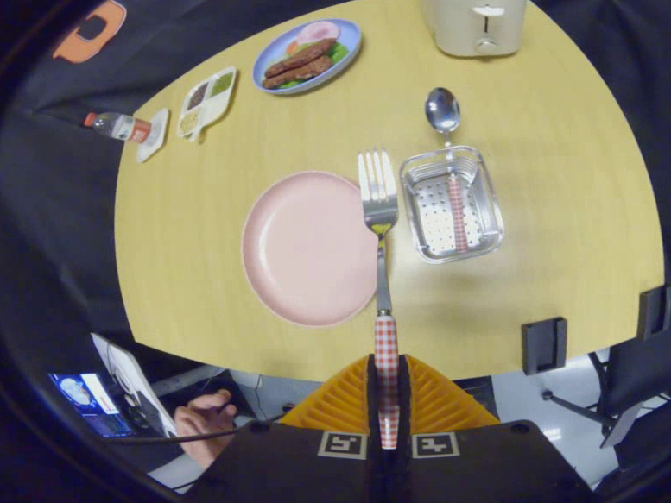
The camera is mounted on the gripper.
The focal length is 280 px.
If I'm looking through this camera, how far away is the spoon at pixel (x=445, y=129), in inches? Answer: 9.4 in
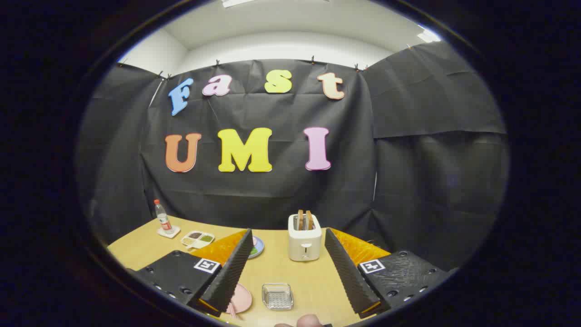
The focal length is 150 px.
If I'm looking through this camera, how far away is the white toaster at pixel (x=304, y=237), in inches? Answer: 17.7 in
